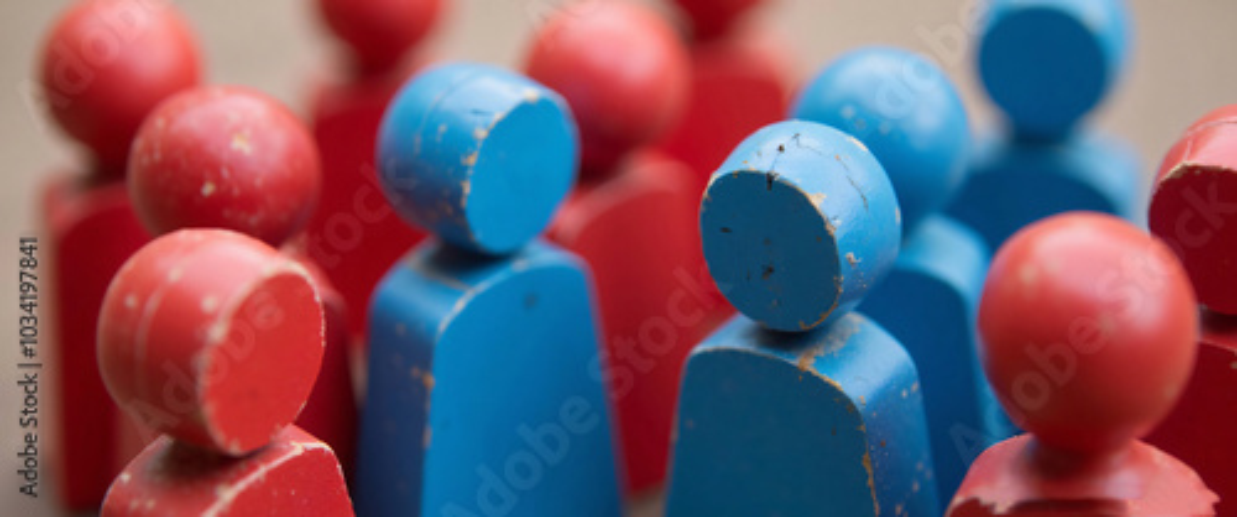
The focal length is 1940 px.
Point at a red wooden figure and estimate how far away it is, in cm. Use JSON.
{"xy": [253, 201], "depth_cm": 17.9}
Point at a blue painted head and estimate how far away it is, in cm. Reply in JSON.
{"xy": [800, 226], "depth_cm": 15.9}
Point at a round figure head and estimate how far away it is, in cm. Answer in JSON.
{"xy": [1087, 330], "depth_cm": 14.4}
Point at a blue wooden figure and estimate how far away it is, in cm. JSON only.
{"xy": [931, 241], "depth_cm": 18.9}
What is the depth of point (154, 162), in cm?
17.9
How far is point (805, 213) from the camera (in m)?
0.16
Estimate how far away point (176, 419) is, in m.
0.15
